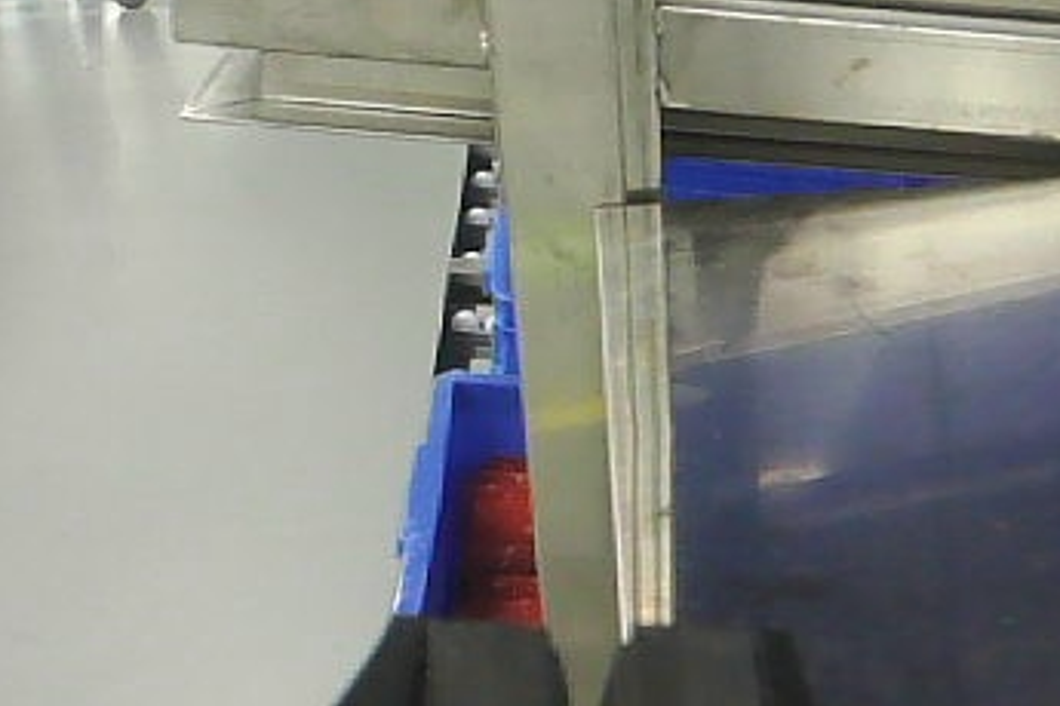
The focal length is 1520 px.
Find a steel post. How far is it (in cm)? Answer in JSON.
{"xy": [563, 130], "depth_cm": 58.1}
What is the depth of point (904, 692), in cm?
31.5
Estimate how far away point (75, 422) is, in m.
2.25
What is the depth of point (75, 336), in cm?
253.4
